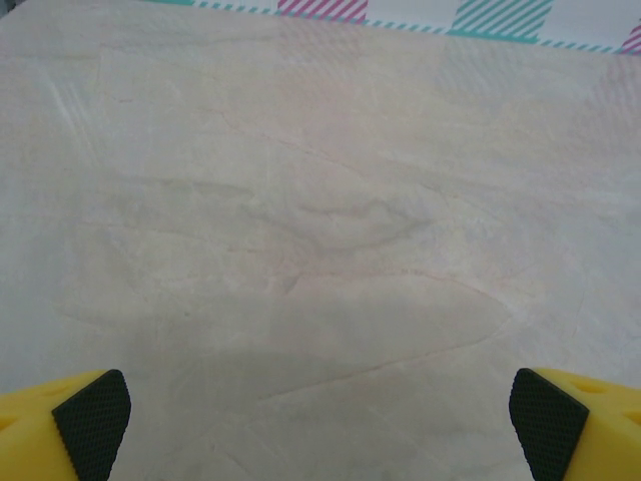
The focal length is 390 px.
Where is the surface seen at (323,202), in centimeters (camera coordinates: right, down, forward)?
(0.4, -2.1, 21.4)

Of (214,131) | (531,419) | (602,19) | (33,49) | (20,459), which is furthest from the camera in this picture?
(602,19)

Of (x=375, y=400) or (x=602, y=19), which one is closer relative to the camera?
(x=375, y=400)

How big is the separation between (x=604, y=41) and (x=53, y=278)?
0.482m

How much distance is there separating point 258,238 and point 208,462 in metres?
0.099

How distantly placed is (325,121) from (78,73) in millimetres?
176

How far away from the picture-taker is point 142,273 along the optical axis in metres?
0.178

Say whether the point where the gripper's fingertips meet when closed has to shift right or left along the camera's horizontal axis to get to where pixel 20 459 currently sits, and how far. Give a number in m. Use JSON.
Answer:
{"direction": "left", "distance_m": 0.047}

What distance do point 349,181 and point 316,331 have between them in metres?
0.095

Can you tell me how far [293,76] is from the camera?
11.42 inches

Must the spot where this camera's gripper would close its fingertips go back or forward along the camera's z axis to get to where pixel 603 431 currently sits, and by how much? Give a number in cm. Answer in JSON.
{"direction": "back", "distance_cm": 2.8}

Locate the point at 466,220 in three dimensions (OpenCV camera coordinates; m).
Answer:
(0.083, -0.011, 0.214)

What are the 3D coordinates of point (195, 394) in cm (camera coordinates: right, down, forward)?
(-4.5, 5.7, 14.7)

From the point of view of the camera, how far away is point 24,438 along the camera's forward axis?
0.062m

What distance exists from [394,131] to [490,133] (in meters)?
0.068

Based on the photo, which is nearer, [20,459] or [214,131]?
[20,459]

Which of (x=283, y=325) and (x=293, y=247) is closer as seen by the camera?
(x=283, y=325)

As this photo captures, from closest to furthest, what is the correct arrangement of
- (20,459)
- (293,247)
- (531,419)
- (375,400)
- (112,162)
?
(20,459) < (531,419) < (375,400) < (293,247) < (112,162)

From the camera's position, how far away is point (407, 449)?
5.56 inches

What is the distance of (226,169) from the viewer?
22.4 cm

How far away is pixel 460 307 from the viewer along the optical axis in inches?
7.09

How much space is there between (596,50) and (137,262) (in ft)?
1.420

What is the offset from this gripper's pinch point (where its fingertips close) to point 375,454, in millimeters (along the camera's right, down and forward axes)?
(21, 41, 47)

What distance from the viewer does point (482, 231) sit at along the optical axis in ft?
0.690

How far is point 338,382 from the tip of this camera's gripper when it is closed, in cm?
6.5

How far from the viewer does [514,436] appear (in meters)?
0.146

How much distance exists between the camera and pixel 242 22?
33.9cm
